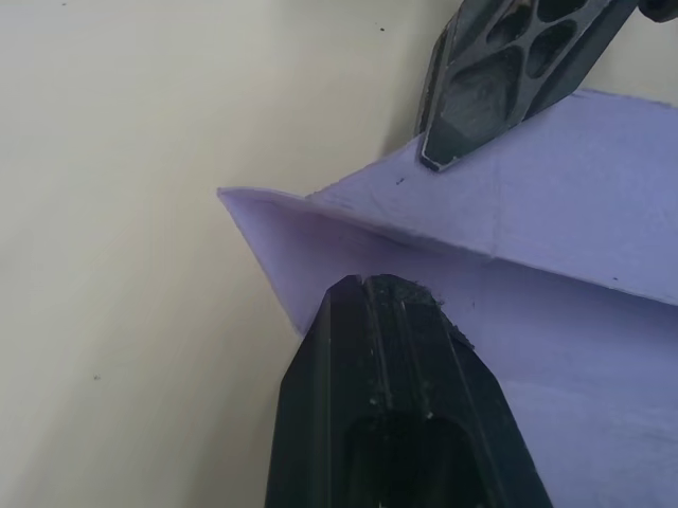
Operator: Depth of the surface at 394,358 from the viewer?
Robot: about 2.5 in
Operator: How far does the camera sit from the surface at 637,202?
Robot: about 3.8 in
Operator: The surface at 385,112 is how far from the camera?
Robot: about 5.0 in
Operator: Please tell me the depth of the surface at 394,298 as seen from the camera.
Robot: about 2.8 in
Operator: Camera-to-surface at 291,249 range?
Robot: about 3.7 in
Operator: Estimate how far from the lens the surface at 408,221 is.
Robot: about 3.5 in
